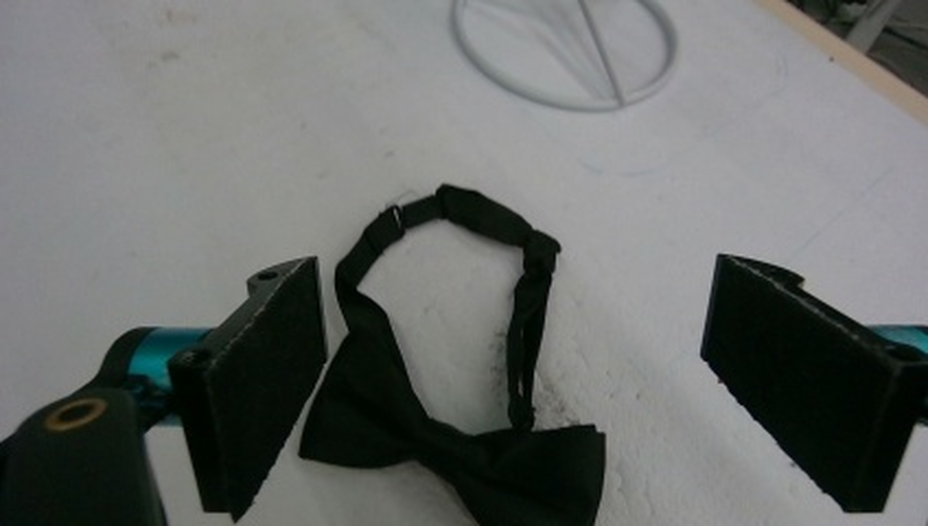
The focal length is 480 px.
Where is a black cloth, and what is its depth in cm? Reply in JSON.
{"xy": [524, 474], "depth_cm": 14.6}
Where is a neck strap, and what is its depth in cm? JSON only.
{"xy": [458, 204], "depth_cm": 20.3}
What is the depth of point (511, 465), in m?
0.146
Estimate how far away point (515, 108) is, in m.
0.249
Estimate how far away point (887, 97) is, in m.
0.290
